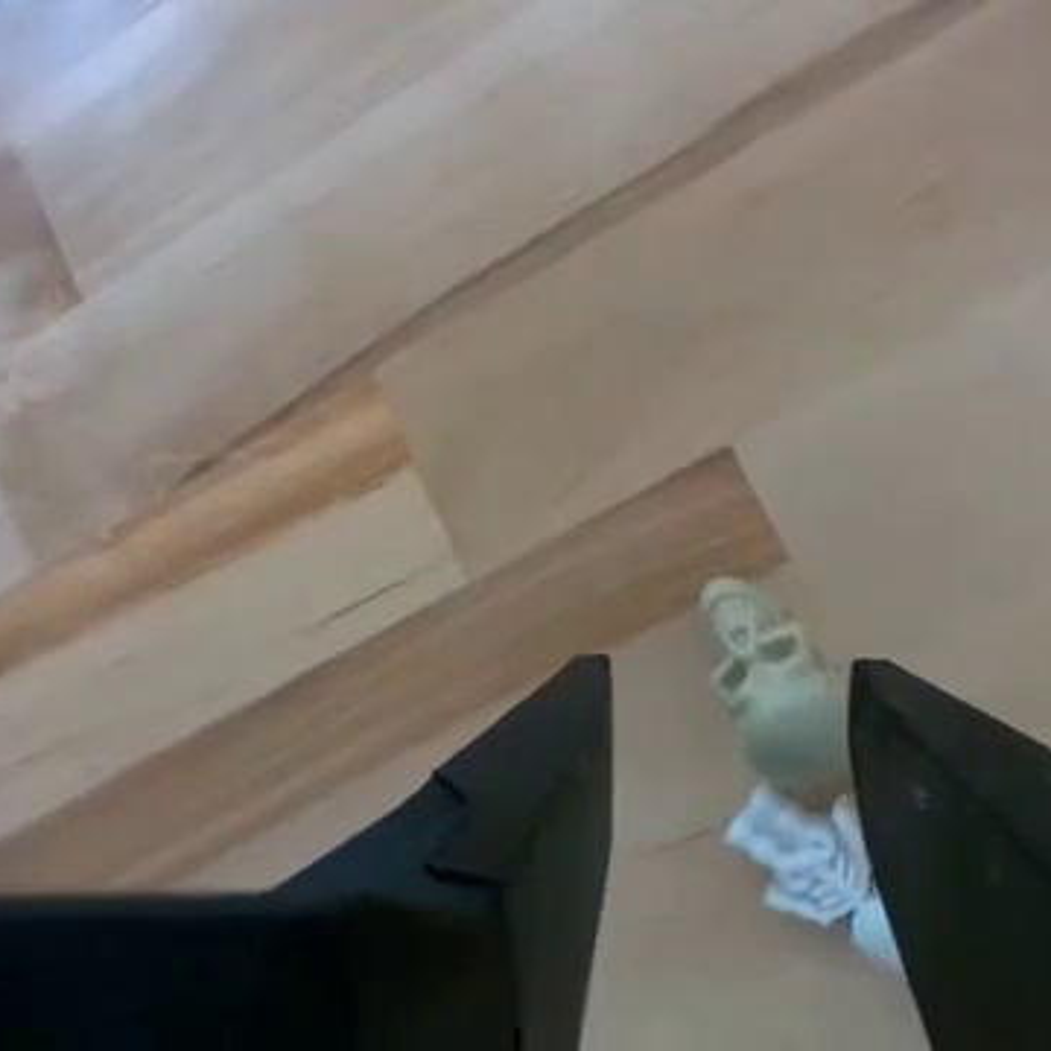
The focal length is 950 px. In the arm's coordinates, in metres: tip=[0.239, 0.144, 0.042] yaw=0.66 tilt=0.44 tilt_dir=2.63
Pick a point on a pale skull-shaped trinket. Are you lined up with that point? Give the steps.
Pale skull-shaped trinket: pixel (778, 696)
Going straight down, the gripper lands at: (760, 669)
Offset right in the picture ≈ 0.003 m
Offset up in the picture ≈ -0.005 m
Picture right, in the arm's axes = (cos(yaw), sin(yaw)) = (cos(0.66), sin(0.66)) = (0.790, 0.613)
Picture up, in the arm's axes = (-sin(yaw), cos(yaw)) = (-0.613, 0.790)
Move = offset right × picture right + offset up × picture up = 0.003 × (0.790, 0.613) + (-0.005) × (-0.613, 0.790) = (0.005, -0.002) m
Goal = tip + move = (0.239, 0.144) + (0.005, -0.002) = (0.244, 0.142) m
Length of the move = √(0.005² + (-0.002)²) = 0.005 m
Lined up (within 0.02 m)? 0.005 < 0.02, so yes
